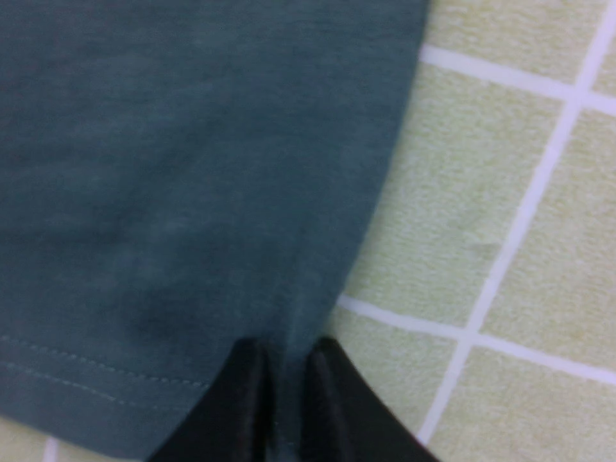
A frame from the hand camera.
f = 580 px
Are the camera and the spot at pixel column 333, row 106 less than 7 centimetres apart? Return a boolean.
False
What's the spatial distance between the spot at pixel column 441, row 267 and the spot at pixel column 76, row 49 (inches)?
2.9 inches.
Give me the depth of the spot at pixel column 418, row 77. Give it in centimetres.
9.6 centimetres.
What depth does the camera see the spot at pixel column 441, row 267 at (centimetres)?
10.8 centimetres.
